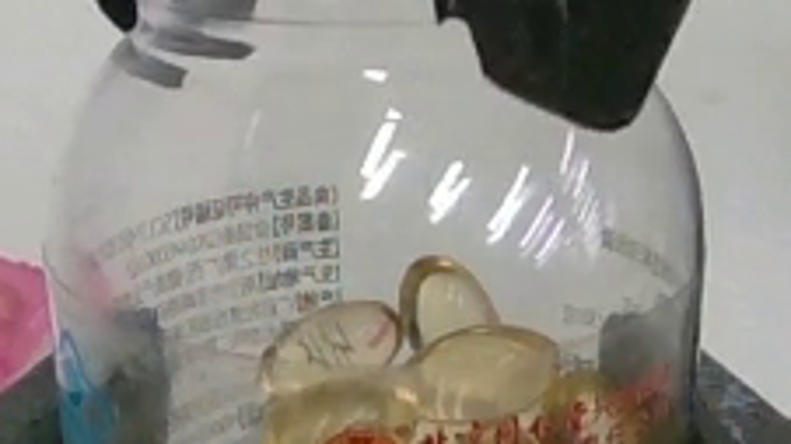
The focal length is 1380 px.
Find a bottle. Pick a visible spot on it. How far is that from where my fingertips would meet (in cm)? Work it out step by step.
Where the fingertips would meet: at (384, 347), depth ≈ 14.9 cm
Bottle: at (372, 305), depth ≈ 9.0 cm
Ahead = object depth − fingertip depth = 9.0 − 14.9 = -5.9 cm
Right of the fingertips ≈ 0.0 cm
Down from the fingertips ≈ -1.0 cm
Straight-line distance = √(ahead² + right² + down²) = √((-5.9)² + 0.0² + (-1.0)²) = 6.0 cm
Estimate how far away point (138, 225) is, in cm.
9.7
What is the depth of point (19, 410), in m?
0.11
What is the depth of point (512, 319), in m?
0.09
